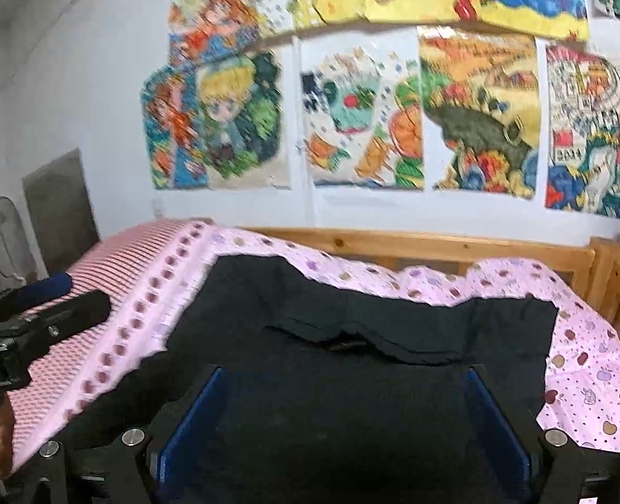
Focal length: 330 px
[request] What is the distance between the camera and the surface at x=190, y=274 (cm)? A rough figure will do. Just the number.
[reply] 53
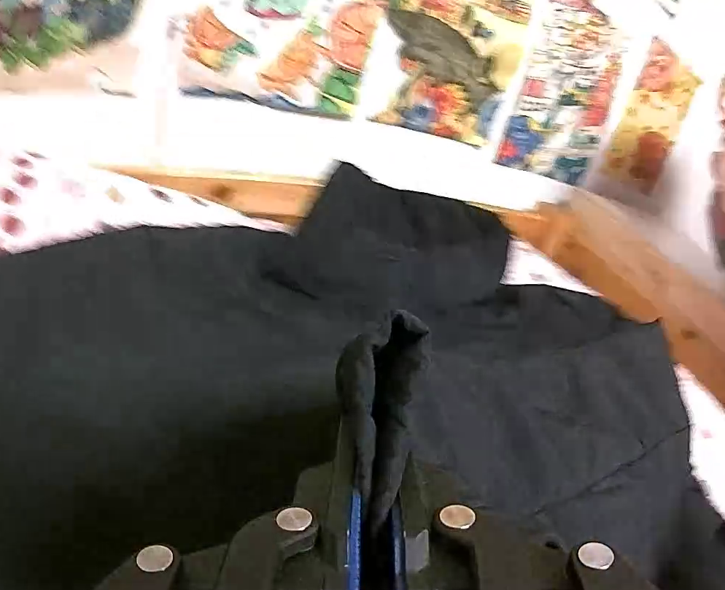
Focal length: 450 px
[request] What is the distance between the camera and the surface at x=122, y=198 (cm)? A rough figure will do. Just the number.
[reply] 33
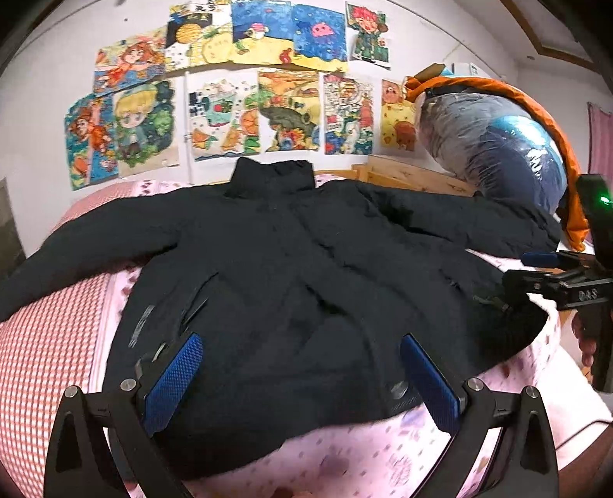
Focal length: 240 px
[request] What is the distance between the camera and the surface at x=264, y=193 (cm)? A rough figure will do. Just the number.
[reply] 60
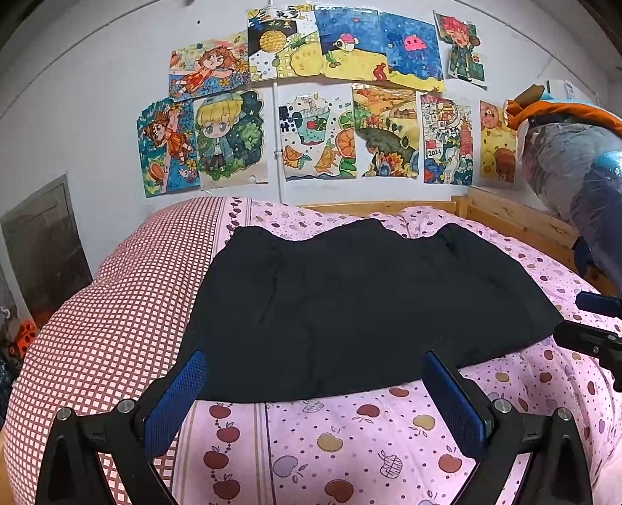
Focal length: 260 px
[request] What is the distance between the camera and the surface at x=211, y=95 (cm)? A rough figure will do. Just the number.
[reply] 76
